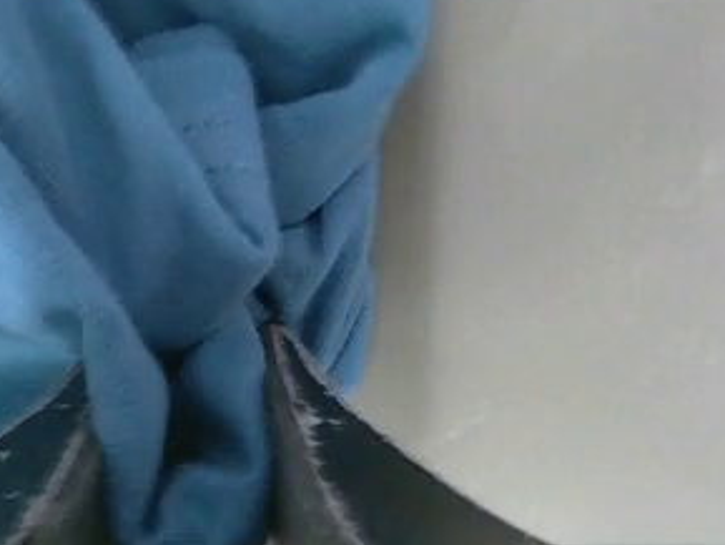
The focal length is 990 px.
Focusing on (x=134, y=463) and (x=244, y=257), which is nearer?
(x=134, y=463)

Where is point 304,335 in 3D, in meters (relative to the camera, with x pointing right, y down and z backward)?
(-0.008, 0.009, -0.142)

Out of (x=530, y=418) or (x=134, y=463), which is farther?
(x=530, y=418)

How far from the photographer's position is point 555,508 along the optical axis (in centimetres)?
15.9

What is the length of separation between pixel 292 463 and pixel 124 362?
0.03 m

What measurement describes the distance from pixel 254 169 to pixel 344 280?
2.3 cm

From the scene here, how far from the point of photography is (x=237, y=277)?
128 millimetres

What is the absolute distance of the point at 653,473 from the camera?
155 millimetres

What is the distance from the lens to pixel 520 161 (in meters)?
0.14

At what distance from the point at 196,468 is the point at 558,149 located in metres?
0.07

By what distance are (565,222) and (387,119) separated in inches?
1.14

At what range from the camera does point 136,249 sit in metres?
0.13

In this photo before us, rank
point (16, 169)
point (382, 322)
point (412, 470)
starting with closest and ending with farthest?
point (412, 470) < point (16, 169) < point (382, 322)

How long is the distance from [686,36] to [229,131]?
2.42 inches

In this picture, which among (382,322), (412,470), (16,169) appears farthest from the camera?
(382,322)

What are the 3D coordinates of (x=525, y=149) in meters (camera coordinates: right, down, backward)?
(0.023, -0.017, -0.142)

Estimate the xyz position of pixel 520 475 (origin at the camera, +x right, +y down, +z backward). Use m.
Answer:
(0.024, 0.031, -0.158)

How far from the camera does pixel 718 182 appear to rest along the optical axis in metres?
0.14

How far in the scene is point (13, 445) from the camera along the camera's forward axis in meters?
0.10

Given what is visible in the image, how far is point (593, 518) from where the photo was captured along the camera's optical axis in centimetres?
15.8

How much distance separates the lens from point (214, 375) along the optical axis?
4.99 inches

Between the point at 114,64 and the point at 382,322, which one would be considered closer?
the point at 114,64
